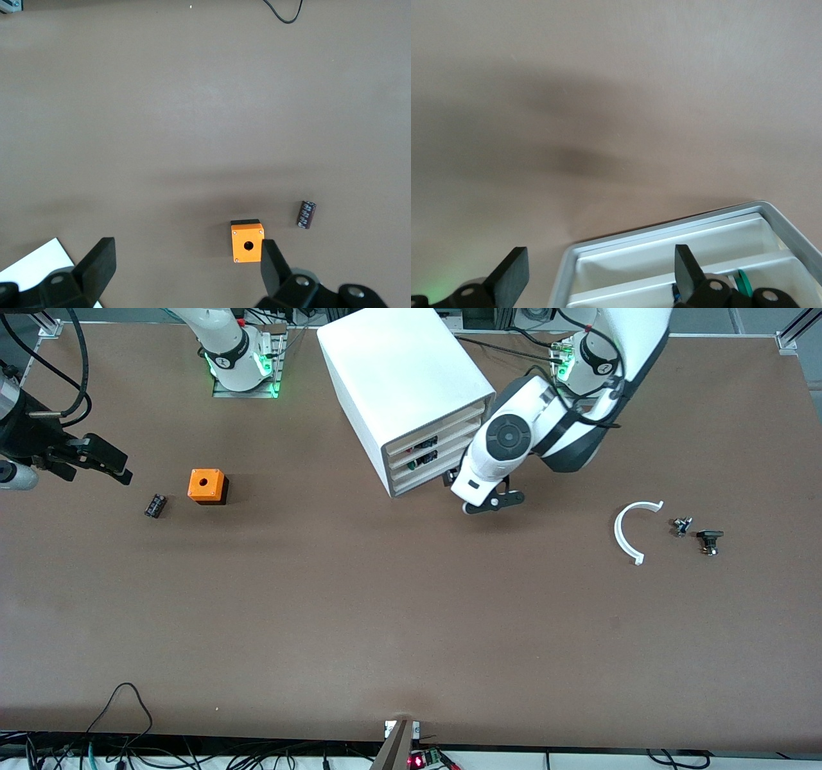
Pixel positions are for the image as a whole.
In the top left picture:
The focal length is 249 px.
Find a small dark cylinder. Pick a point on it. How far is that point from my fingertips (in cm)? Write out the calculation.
Where the fingertips would meet: at (190, 245), depth ≈ 16.4 cm
Small dark cylinder: at (308, 214), depth ≈ 58.3 cm
Ahead = object depth − fingertip depth = 58.3 − 16.4 = 41.9 cm
Right of the fingertips ≈ 24.8 cm
Down from the fingertips ≈ 8.1 cm
Straight-line distance = √(ahead² + right² + down²) = √(41.9² + 24.8² + 8.1²) = 49.4 cm
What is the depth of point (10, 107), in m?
0.62
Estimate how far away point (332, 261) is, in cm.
61.9
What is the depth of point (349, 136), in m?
0.58
